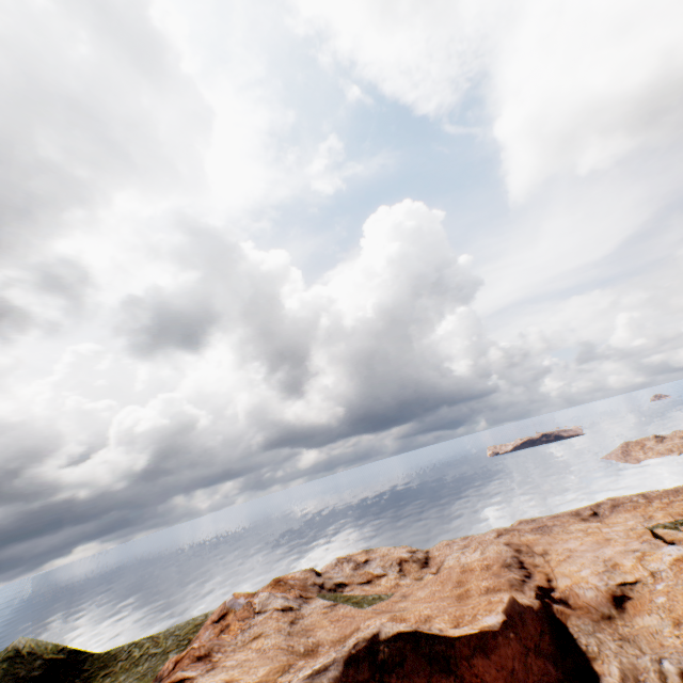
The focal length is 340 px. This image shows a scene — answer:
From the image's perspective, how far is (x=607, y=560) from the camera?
30609mm

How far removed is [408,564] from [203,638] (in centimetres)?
2313

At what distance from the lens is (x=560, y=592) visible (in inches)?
1090

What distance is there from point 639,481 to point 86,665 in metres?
104

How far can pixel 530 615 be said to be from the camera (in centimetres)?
2200

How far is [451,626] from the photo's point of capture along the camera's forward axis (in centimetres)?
1884

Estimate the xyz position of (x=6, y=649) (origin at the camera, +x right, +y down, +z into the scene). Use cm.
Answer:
(-2347, 2160, 2395)

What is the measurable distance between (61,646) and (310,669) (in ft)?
75.4

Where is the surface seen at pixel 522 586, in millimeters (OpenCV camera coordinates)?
(14062, 19039, 26547)

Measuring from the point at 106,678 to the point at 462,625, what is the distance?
24.3 meters

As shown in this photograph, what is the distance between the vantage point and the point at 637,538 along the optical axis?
34.2 metres

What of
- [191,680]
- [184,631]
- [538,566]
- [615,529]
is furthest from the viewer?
[615,529]

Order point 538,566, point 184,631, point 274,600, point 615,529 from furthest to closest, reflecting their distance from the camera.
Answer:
point 615,529, point 538,566, point 184,631, point 274,600

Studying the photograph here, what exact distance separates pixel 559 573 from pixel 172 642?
106 feet

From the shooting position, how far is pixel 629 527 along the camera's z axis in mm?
36969

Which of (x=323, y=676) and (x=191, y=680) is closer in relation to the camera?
(x=323, y=676)

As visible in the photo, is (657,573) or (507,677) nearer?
(507,677)

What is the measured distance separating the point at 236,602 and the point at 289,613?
477 centimetres

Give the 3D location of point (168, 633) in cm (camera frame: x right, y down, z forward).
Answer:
(-1329, 2237, 2617)

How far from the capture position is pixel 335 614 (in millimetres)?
23672

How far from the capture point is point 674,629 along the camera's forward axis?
2169cm

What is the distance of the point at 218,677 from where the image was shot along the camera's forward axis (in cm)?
1578
